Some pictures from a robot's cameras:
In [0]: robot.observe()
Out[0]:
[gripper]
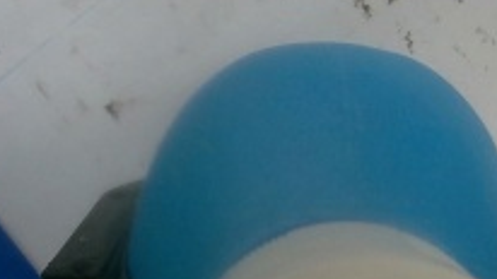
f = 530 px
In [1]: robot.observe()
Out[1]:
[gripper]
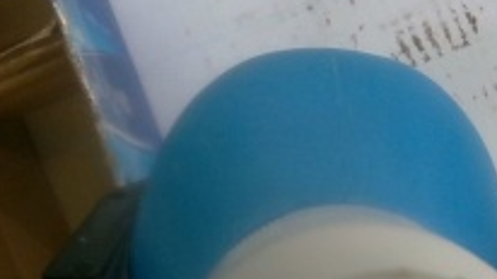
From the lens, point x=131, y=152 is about 0.273 m away.
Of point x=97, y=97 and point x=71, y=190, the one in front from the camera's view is point x=97, y=97.
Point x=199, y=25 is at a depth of 0.404 m.
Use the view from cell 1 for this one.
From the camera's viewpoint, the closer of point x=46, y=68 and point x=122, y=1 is point x=46, y=68.
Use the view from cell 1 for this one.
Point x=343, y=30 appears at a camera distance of 0.406 m.
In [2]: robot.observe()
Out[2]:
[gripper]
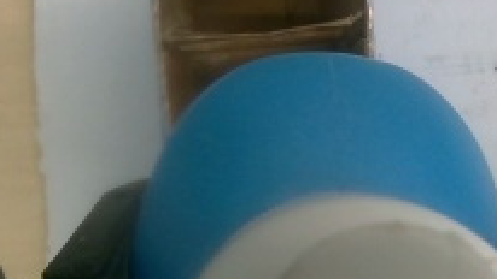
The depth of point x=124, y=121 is 0.431 m.
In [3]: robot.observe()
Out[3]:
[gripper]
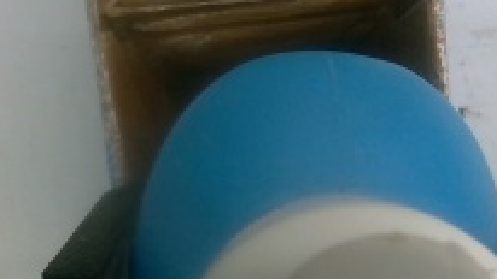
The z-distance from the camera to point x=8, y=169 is 0.335 m.
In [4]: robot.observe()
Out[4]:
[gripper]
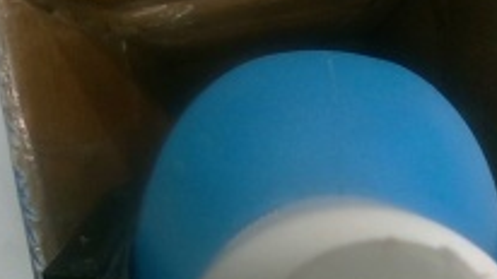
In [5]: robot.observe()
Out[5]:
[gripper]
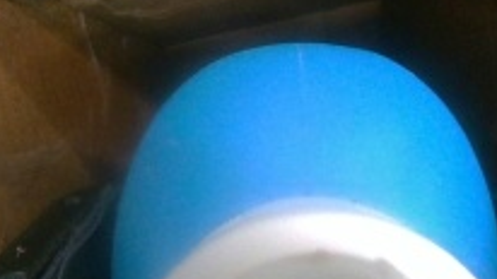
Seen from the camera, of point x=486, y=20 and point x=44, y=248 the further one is point x=486, y=20.
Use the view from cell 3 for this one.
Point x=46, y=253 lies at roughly 0.332 m from the camera.
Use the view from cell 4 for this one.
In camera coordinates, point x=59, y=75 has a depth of 0.120 m.
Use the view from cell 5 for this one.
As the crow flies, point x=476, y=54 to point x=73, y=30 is 0.094 m.
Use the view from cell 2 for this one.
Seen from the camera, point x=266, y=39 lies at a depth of 0.288 m.
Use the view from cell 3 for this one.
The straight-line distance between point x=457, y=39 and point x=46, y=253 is 0.291 m.
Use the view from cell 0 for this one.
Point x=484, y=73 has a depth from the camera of 0.232 m.
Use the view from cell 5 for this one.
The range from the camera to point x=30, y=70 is 0.103 m.
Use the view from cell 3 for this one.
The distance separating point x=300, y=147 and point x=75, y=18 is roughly 0.295 m.
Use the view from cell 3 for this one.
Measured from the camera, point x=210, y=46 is 0.236 m away.
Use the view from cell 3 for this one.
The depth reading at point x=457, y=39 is 0.327 m.
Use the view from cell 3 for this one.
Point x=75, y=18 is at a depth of 0.336 m.
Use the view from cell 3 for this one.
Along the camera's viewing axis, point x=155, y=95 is 0.215 m out.
